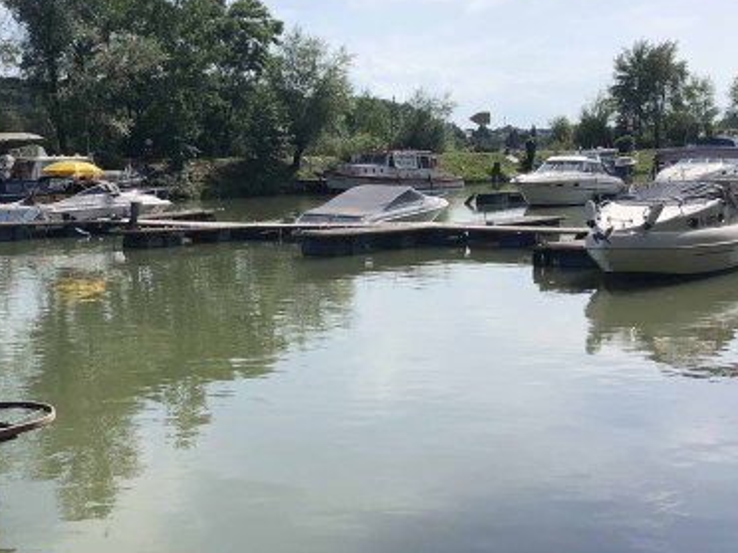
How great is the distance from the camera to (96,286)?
75.3 feet

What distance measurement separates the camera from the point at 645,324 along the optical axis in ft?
59.4

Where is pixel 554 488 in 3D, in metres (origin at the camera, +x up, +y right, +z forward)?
(-1.68, 1.45, 9.42)

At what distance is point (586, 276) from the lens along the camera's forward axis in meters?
24.0

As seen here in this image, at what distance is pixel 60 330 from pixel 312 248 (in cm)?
1117

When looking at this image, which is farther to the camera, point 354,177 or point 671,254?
point 354,177

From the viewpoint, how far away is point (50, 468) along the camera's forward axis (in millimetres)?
9963

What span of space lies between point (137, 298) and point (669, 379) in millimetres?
10682

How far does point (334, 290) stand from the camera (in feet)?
72.5

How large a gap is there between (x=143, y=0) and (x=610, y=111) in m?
34.4

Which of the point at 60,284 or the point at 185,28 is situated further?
the point at 185,28

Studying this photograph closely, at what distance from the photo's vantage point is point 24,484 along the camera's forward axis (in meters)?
9.48

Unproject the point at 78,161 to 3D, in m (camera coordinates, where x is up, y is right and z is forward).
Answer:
(4.15, -10.46, 41.16)

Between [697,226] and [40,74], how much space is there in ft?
119

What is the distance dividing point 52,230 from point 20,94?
2036 centimetres

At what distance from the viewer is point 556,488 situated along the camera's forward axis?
9424 mm

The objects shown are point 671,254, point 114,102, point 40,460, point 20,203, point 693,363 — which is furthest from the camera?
point 114,102

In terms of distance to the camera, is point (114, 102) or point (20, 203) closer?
point (20, 203)

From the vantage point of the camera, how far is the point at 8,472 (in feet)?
32.2

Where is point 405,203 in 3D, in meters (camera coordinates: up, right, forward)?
(2.07, 1.00, 33.18)

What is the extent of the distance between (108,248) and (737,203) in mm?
15729

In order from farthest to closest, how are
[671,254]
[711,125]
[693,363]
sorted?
[711,125]
[671,254]
[693,363]

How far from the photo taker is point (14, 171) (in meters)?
41.3
